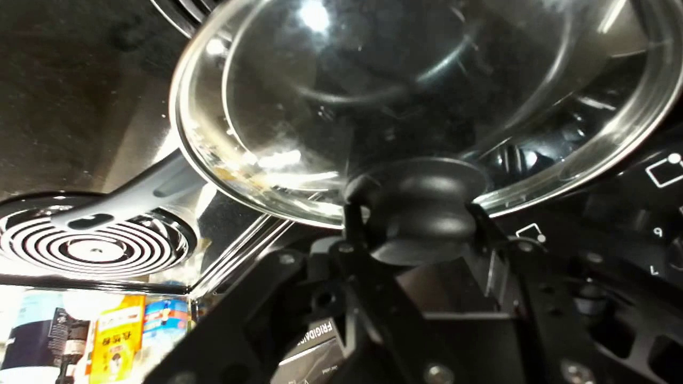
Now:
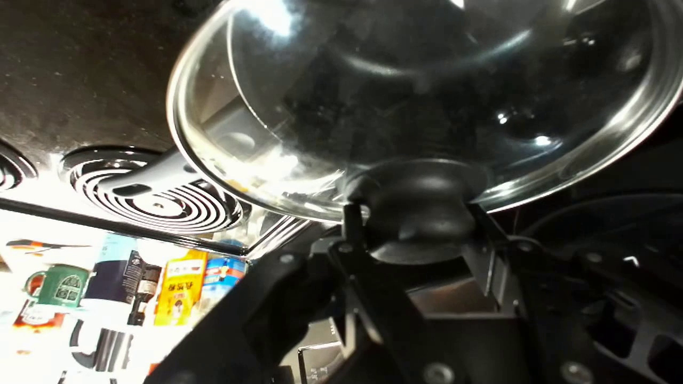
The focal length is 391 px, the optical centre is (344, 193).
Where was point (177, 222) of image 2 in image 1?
[115, 267]
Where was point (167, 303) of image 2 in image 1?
[102, 359]
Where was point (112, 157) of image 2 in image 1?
[48, 203]
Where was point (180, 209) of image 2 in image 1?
[120, 251]
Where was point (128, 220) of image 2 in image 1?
[58, 271]
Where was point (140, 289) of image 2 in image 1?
[66, 350]
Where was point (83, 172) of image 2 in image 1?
[8, 226]
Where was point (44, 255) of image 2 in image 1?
out of view
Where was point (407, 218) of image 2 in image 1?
moved
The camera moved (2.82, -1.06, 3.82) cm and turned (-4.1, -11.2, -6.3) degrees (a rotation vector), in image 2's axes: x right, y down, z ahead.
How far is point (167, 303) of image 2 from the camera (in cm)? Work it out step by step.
Same point in image 1: (102, 359)
Lens distortion: small
With the camera's turn undone = (102, 359) rotated by (4.1, 11.2, 6.3) degrees = (189, 293)
Parallax in x = 189 - 167 = 22 px
Pixels from centre = 189 - 344 = -155 px
Depth = (focal length * move right - pixels from centre * move ahead) / parallax = (391 * 2.82 - (-155) * 3.82) / 22 = (1102.62 - (-592.1)) / 22 = 1694.72 / 22 = 77.0 cm
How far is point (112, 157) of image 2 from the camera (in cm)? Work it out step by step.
Same point in image 1: (48, 203)
Lens distortion: small
With the camera's turn undone = (48, 203) rotated by (4.1, 11.2, 6.3) degrees = (155, 150)
Parallax in x = 155 - 112 = 43 px
Pixels from centre = 155 - 344 = -189 px
Depth = (focal length * move right - pixels from centre * move ahead) / parallax = (391 * 2.82 - (-189) * 3.82) / 43 = (1102.62 - (-721.98)) / 43 = 1824.6 / 43 = 42.4 cm
